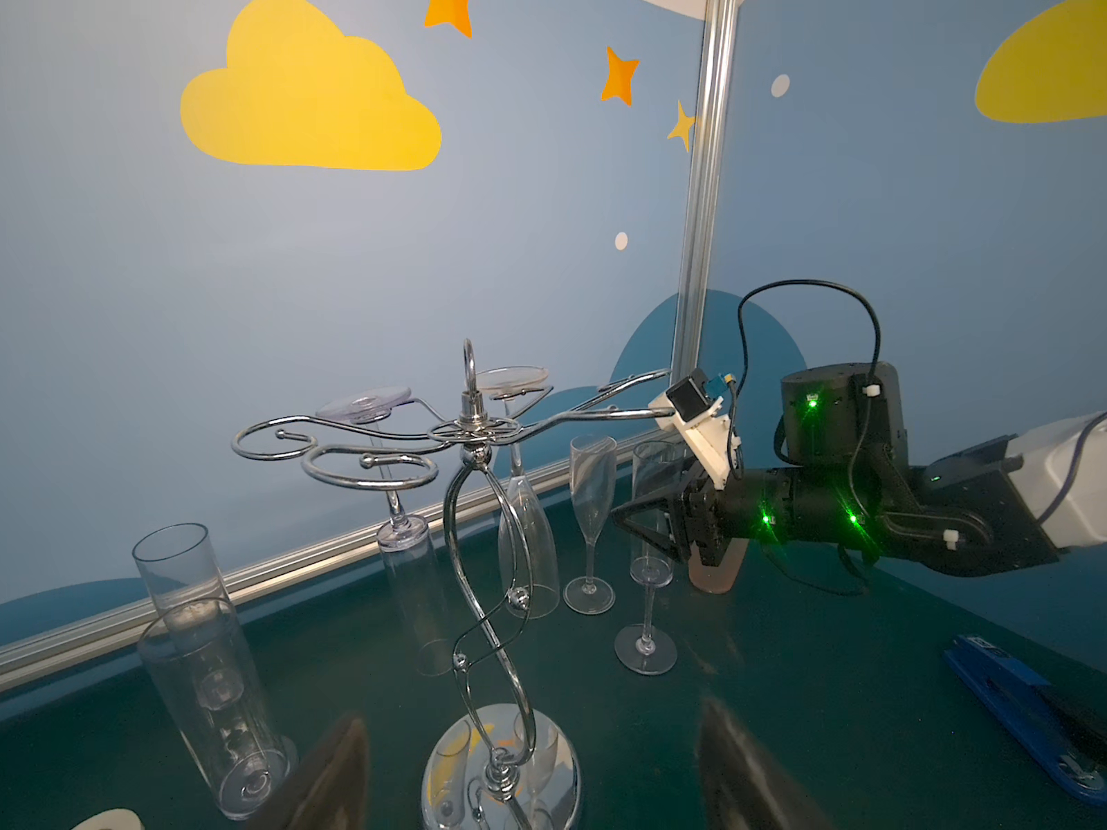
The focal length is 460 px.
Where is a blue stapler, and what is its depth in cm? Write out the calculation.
Position in the image: (1057, 730)
Endpoints: (1016, 738), (1057, 692)
Apparent size = √((1057 - 1016)² + (738 - 692)²) = 62 px
True size ≈ 5.4 cm
Depth = focal length × true size / apparent size = 460 × 5.4 / 62 = 40.1 cm
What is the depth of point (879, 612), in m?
0.590
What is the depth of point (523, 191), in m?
0.627
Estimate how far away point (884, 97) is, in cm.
57.5
